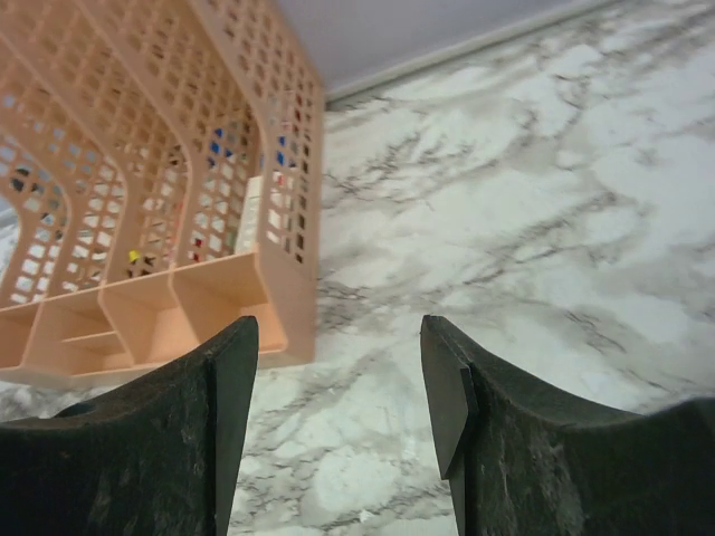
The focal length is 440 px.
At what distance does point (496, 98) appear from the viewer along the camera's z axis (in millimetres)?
398

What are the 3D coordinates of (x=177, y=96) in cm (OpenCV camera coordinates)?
(-16.1, -15.4, 38.6)

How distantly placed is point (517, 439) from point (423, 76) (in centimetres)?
44.6

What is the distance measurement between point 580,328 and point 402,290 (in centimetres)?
13.3

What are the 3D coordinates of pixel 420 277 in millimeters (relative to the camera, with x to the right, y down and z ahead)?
(49, 6, 357)

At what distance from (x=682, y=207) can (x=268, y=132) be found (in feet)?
1.022

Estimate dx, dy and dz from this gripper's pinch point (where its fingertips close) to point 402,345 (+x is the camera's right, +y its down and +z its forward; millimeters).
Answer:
(40, 40, 190)

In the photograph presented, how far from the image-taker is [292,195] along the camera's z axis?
39.0 cm

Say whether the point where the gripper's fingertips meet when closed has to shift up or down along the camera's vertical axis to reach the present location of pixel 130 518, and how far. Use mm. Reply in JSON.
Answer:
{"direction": "down", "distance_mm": 21}

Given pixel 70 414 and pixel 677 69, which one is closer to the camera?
pixel 70 414

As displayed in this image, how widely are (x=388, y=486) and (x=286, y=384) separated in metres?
0.117

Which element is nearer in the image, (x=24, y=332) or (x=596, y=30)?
(x=596, y=30)

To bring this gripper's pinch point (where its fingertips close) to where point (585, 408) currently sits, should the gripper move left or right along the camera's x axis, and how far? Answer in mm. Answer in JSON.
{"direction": "right", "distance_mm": 43}

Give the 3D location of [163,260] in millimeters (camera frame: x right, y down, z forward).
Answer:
(-199, -9, 445)

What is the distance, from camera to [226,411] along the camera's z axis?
11.0 cm

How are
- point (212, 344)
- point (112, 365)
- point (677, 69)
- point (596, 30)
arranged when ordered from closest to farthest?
point (212, 344) → point (677, 69) → point (596, 30) → point (112, 365)

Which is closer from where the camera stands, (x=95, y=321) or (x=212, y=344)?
(x=212, y=344)

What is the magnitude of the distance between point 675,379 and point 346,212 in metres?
0.281

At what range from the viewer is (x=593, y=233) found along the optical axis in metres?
0.315

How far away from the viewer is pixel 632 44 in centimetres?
36.4

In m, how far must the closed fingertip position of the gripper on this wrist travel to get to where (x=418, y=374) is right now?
0.193

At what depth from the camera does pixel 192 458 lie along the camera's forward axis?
88 millimetres

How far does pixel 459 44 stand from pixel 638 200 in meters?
0.245

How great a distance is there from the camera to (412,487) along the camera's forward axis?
11.65 inches

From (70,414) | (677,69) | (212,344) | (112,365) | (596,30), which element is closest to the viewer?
(70,414)

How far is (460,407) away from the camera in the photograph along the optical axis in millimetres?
95

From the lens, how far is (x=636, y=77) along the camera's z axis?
351 mm
